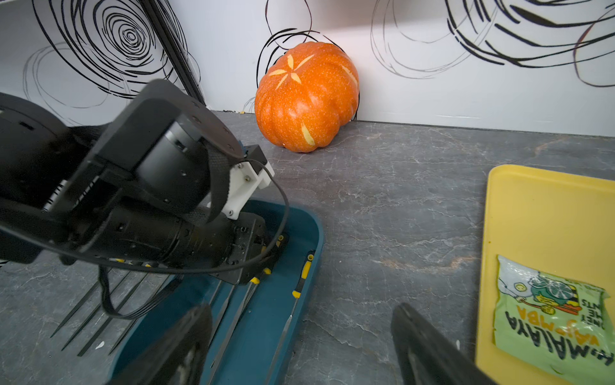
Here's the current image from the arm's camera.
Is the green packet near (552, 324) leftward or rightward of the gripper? right
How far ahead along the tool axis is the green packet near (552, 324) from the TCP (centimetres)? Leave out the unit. 7.3
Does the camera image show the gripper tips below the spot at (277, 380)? no
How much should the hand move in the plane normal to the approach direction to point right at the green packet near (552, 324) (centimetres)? 24.3 to the right / 11.3 down
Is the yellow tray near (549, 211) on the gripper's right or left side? right
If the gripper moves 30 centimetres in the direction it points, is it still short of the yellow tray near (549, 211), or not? no
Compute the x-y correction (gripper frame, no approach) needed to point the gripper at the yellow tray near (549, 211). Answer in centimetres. 32.9 to the right / 6.2 down
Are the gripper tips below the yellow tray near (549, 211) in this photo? yes
